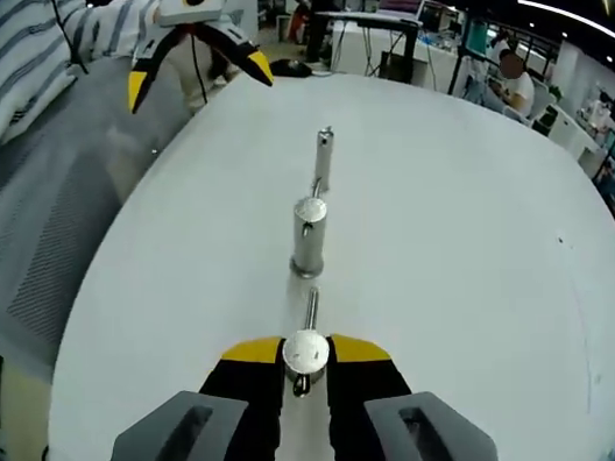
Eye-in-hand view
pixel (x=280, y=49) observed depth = 3318mm
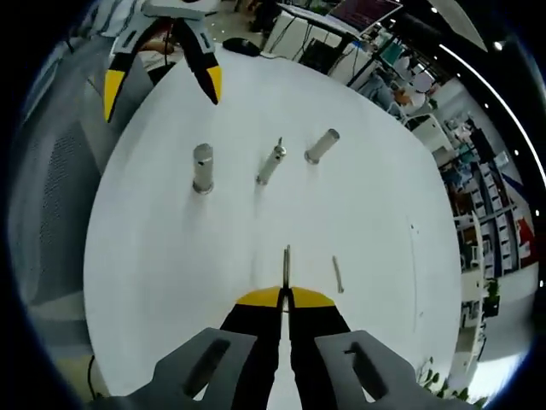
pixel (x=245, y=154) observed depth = 232mm
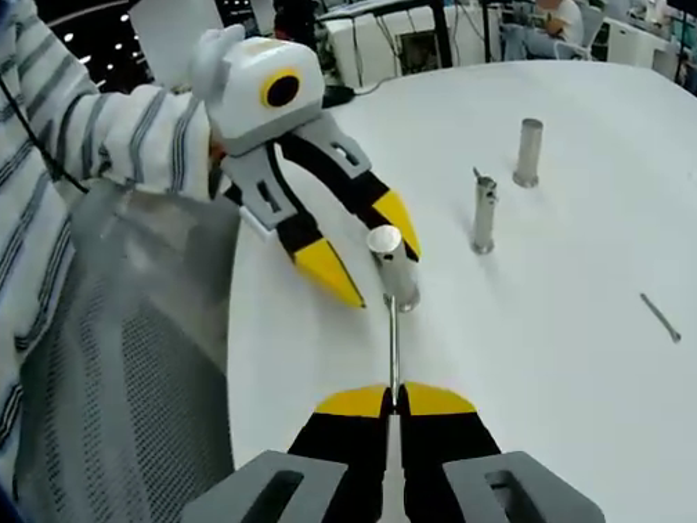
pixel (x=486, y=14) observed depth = 1177mm
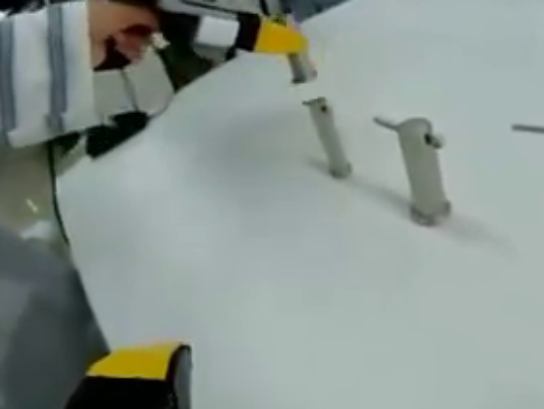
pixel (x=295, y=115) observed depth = 425mm
